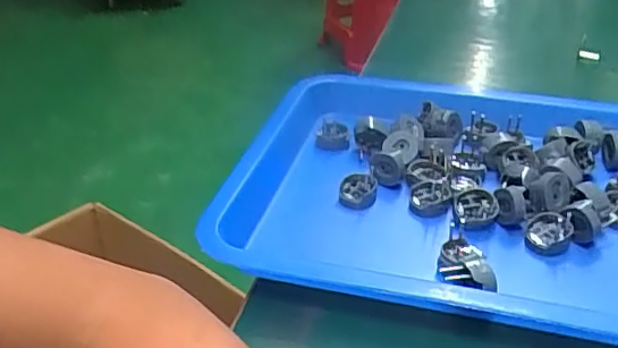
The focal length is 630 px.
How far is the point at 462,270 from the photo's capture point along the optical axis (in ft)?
1.19

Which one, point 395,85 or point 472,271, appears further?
point 395,85

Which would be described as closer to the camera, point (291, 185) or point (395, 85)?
point (291, 185)

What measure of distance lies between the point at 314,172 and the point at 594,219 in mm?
202

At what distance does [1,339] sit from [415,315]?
0.22 metres

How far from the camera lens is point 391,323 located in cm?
36.4

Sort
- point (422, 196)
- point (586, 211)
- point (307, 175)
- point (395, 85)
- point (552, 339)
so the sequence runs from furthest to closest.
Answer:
1. point (395, 85)
2. point (307, 175)
3. point (422, 196)
4. point (586, 211)
5. point (552, 339)

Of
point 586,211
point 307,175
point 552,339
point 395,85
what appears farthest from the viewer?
point 395,85

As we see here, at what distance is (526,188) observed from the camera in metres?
0.42

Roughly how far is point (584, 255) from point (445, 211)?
0.09m

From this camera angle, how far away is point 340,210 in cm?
45.0

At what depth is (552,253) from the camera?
40.3cm

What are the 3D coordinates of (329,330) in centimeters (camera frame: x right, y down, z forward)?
(1.1, 8.8, 35.6)

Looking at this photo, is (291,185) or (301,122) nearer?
(291,185)

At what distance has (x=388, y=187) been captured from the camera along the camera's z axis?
1.538 feet

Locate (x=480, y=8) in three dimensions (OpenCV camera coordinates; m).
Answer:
(0.228, -0.221, 0.844)

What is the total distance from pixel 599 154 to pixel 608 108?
0.04 metres

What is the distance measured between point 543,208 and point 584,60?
0.35 meters

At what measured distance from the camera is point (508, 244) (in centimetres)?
41.3

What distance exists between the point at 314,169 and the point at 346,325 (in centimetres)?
16.5

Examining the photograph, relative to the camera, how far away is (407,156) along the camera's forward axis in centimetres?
48.2

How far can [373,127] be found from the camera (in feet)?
1.65

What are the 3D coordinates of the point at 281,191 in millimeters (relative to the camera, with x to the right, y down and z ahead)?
(-20, 13, 475)
